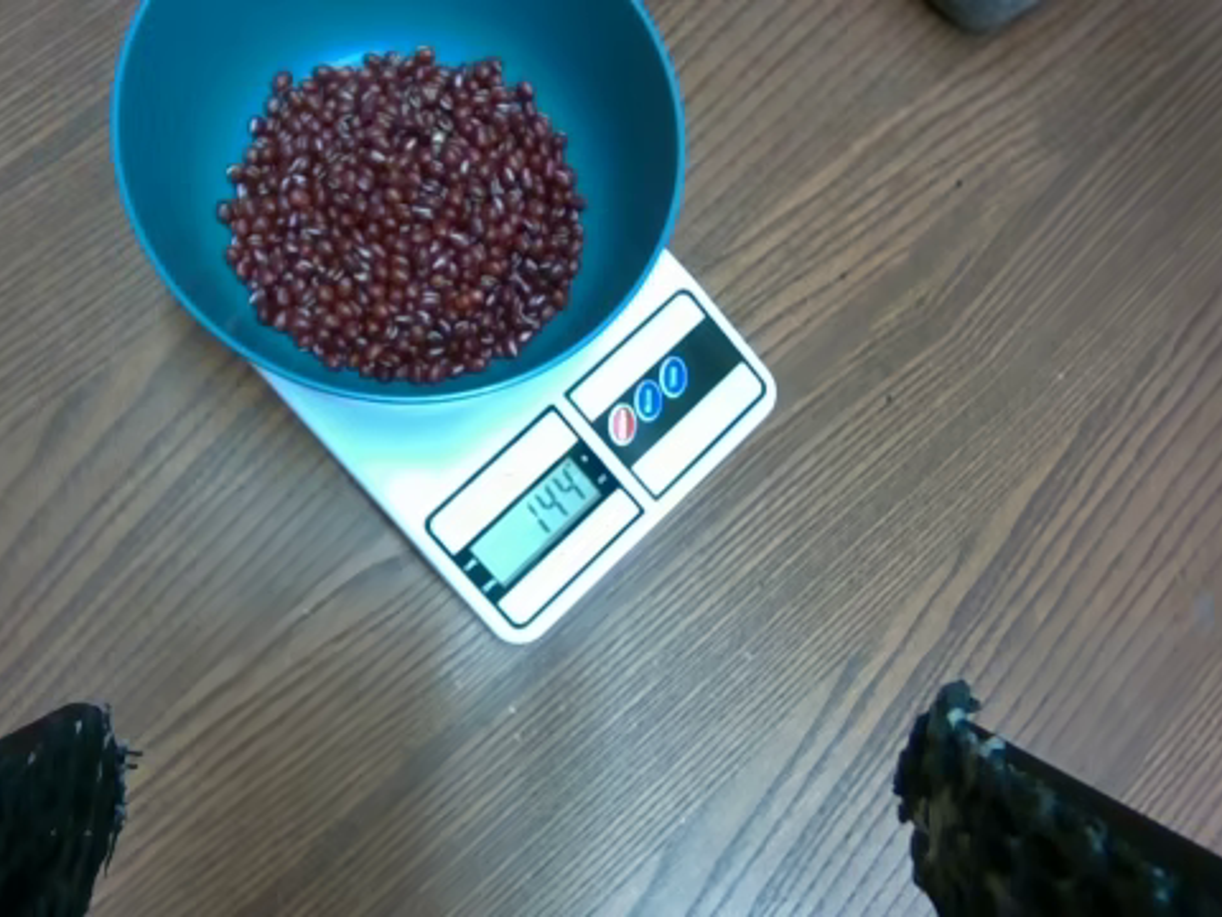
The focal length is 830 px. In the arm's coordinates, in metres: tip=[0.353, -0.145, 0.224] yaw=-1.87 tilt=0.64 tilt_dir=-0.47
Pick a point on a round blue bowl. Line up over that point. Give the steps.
Round blue bowl: at (192, 103)
Going straight down, the gripper lands at: (451, 649)
Error right in the image: about -0.090 m
Error up in the image: about 0.175 m
Image right, in the arm's axes = (cos(yaw), sin(yaw)) = (cos(-1.87), sin(-1.87)) = (-0.295, -0.956)
Image up, in the arm's axes = (-sin(yaw), cos(yaw)) = (0.956, -0.295)
Move = error right * image right + error up * image up = -0.090 * (-0.295, -0.956) + 0.175 * (0.956, -0.295) = (0.194, 0.034) m
Goal = tip + move = (0.353, -0.145) + (0.194, 0.034) = (0.547, -0.111) m
Length of the move = sqrt(0.194^2 + 0.034^2) = 0.197 m
Lined up before the move (within 0.02 m)? 0.197 >= 0.02, so no
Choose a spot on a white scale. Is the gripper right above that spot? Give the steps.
White scale: at (584, 551)
Going straight down, the gripper lands at: (451, 649)
Error right in the image: about 0.049 m
Error up in the image: about 0.037 m
Image right, in the arm's axes = (cos(yaw), sin(yaw)) = (cos(-1.87), sin(-1.87)) = (-0.295, -0.956)
Image up, in the arm's axes = (-sin(yaw), cos(yaw)) = (0.956, -0.295)
Move = error right * image right + error up * image up = 0.049 * (-0.295, -0.956) + 0.037 * (0.956, -0.295) = (0.021, -0.058) m
Goal = tip + move = (0.353, -0.145) + (0.021, -0.058) = (0.374, -0.203) m
Length of the move = sqrt(0.021^2 + (-0.058)^2) = 0.062 m
Lined up (within 0.02 m)? 0.062 >= 0.02, so no
